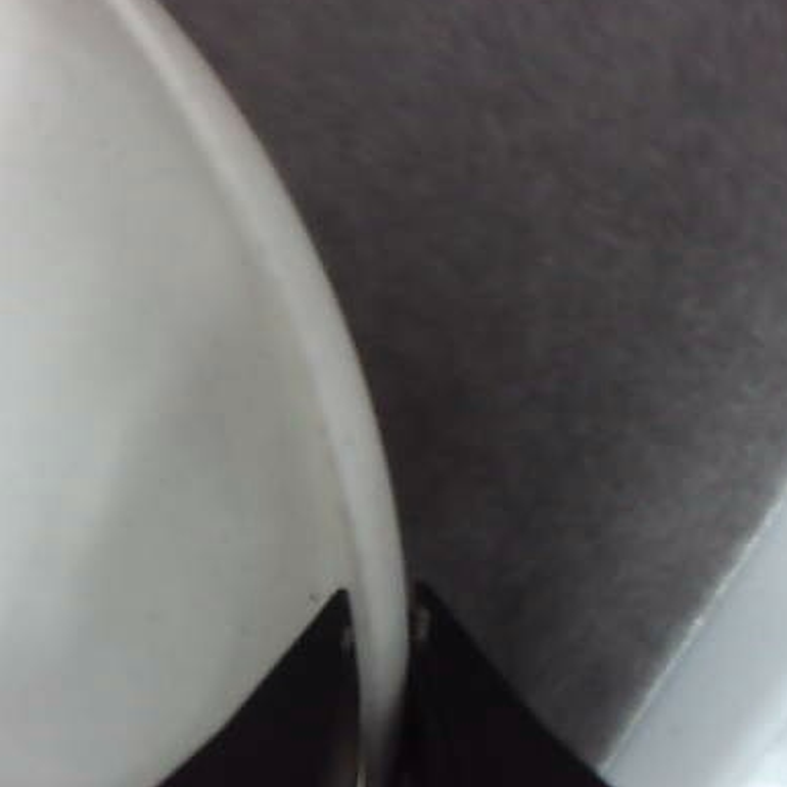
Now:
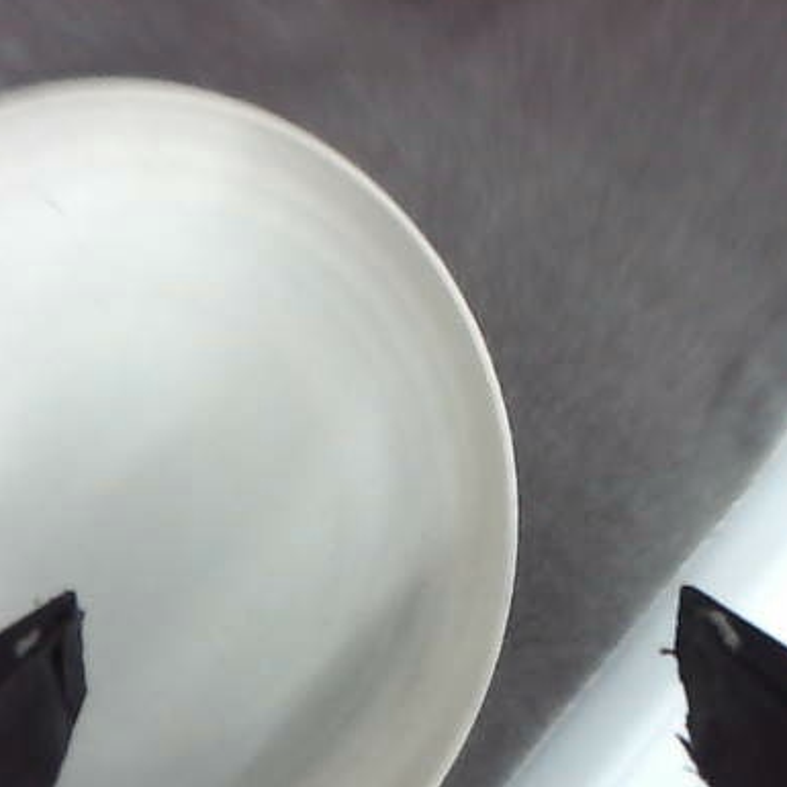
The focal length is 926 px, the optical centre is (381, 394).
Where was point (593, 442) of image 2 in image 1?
[682, 237]
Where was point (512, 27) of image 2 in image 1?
out of view
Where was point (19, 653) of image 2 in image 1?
on the gripper
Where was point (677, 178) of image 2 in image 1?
out of view
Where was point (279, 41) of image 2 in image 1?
out of view
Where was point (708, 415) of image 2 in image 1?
out of view
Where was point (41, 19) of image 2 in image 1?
out of view
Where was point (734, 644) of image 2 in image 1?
on the gripper
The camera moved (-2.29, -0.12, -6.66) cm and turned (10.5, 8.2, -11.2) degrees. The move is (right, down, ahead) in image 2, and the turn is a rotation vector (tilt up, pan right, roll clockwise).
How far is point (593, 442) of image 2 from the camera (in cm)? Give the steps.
Same point in image 1: (682, 237)
Lens distortion: small
Without the rotation = (682, 237) rotated by (-10.5, -8.2, 11.2) degrees = (547, 456)
Parallax in x = 547 - 593 = -46 px
Pixels from centre = 547 - 381 = 166 px
Depth = (focal length * move right - pixels from centre * move ahead) / parallax = (926 * (-2.29) - 166 * (-6.66)) / (-46) = (-2120.54 - (-1105.56)) / (-46) = -1014.98 / (-46) = 22.1 cm
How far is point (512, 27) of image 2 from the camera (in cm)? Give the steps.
Same point in image 1: out of view, so can't triangulate
Depth: about 22.6 cm
